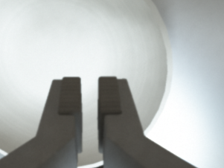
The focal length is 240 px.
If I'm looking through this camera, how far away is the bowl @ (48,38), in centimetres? 14.9 centimetres
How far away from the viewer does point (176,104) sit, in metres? 0.174 metres
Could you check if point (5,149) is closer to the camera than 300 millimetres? yes
